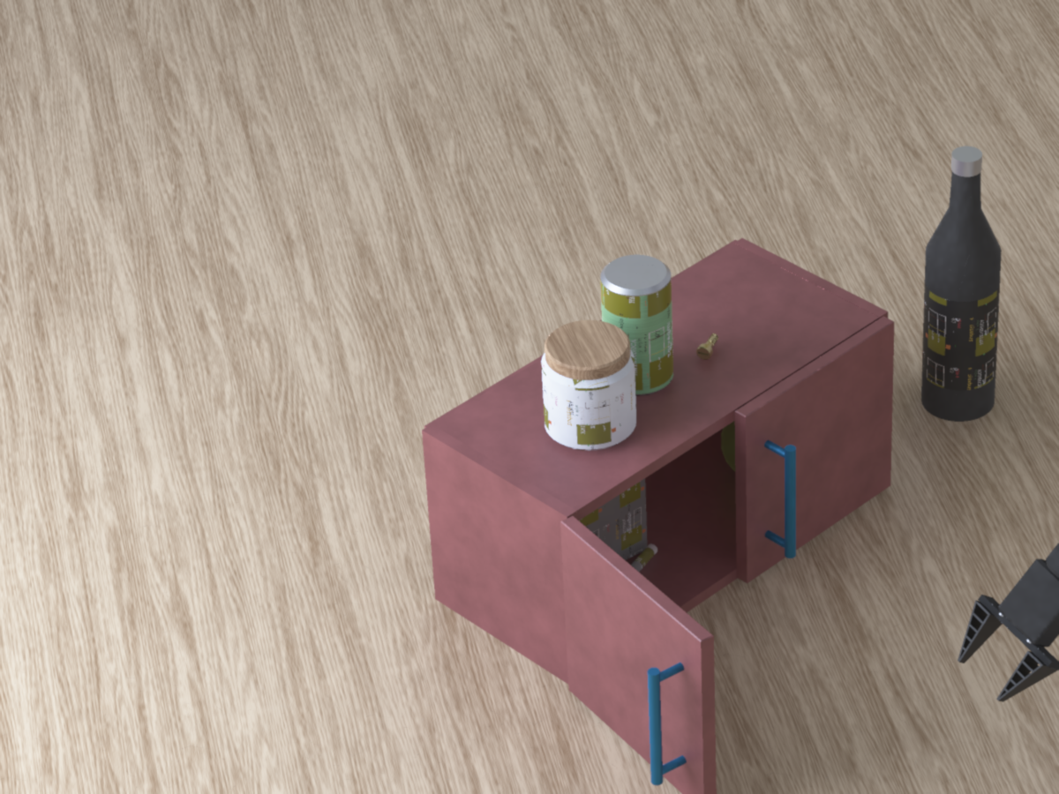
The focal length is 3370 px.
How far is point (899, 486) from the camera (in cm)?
339.1
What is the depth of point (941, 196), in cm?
381.8
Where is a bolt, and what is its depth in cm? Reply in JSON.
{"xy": [707, 348], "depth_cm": 322.2}
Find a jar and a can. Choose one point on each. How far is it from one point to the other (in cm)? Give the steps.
Jar: pixel (589, 385), depth ≈ 307.3 cm
Can: pixel (642, 316), depth ≈ 312.9 cm
Gap across the image ≈ 8.2 cm
Depth gap = 312.9 - 307.3 = 5.6 cm
Total distance = sqrt(gap across the image^2 + depth gap^2) = sqrt(8.2^2 + 5.6^2) = 9.9 cm
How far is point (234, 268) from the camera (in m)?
3.764
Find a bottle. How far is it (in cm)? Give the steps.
Position in the image: (961, 302)
Edges: (925, 282), (999, 285)
Apparent size = sqrt((999 - 925)^2 + (285 - 282)^2) = 74 px
Real size ≈ 7.4 cm
Distance = focal length * real size / apparent size = 3370 * 7.4 / 74 = 337.0 cm
